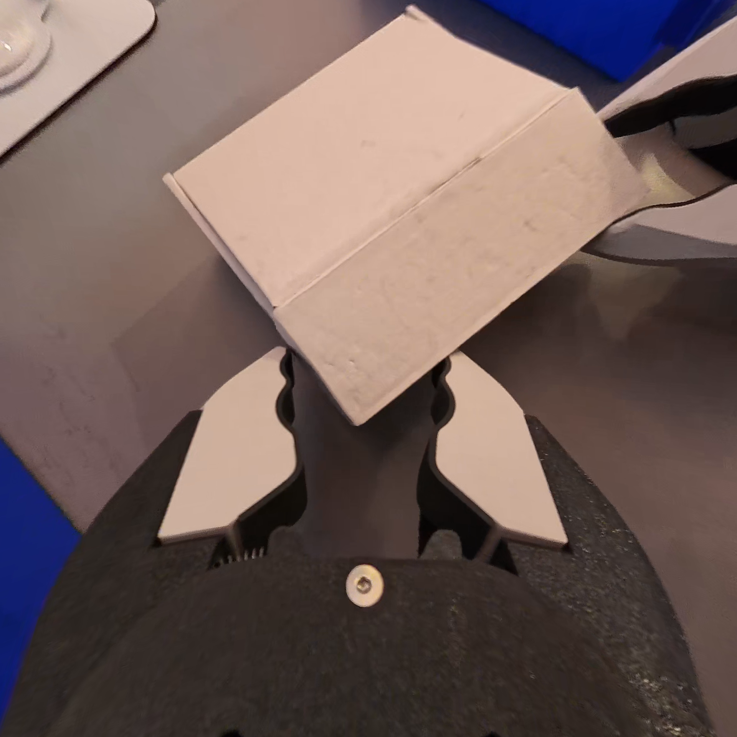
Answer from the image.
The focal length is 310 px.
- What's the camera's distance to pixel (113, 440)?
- ~6.9 in
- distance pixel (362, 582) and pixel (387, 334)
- ~3.1 in
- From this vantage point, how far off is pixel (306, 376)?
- ~6.9 in
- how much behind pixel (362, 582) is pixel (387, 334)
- ~2.5 in
